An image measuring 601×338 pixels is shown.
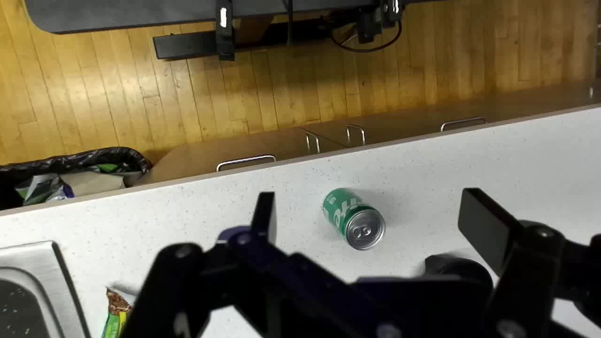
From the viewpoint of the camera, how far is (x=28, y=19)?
3.784ft

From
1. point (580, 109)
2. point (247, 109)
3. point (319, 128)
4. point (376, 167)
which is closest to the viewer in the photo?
point (376, 167)

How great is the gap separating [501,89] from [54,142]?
1.826m

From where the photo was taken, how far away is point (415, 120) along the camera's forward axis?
103.3 cm

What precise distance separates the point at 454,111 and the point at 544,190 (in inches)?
23.87

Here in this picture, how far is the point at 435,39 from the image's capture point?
1.435 meters

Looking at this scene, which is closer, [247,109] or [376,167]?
[376,167]

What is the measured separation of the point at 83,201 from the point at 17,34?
42.91 inches

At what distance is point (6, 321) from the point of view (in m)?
0.460

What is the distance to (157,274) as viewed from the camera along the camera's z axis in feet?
0.324

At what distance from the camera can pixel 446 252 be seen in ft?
1.936

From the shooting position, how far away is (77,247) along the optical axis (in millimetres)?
459

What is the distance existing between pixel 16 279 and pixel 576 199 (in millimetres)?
895

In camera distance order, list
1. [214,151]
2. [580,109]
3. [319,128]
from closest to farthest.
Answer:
[580,109], [214,151], [319,128]

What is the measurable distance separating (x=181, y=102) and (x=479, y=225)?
4.249 feet

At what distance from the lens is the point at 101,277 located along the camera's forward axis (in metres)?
0.473

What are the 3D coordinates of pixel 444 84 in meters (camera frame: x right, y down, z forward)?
(0.608, -0.365, 1.483)

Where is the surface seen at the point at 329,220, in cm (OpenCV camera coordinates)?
(3.8, 7.4, 49.1)

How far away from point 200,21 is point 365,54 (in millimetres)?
1097

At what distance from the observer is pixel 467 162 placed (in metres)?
0.569

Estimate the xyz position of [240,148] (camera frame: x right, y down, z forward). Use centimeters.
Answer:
(-18.1, -5.9, 99.1)

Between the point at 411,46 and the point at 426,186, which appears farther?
the point at 411,46

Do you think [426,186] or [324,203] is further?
[426,186]
